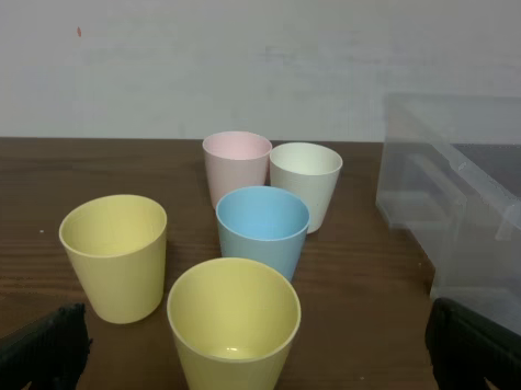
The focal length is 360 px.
| the yellow cup at (112,229) L/R of the fingertips | left |
| the blue cup at (261,213) offset from gripper (L/R) (centimeters) | right 1.0 |
| lateral move to align with the container at (487,187) (centimeters) | right 16.3 |
| fingertip approach offset of the yellow cup at (112,229) (centimeters) | 18.0 |
| forward reach from fingertips to the blue cup at (261,213) (centimeters) | 21.0 |
| the container at (487,187) depth (from camera) (centimeters) | 24.3 |
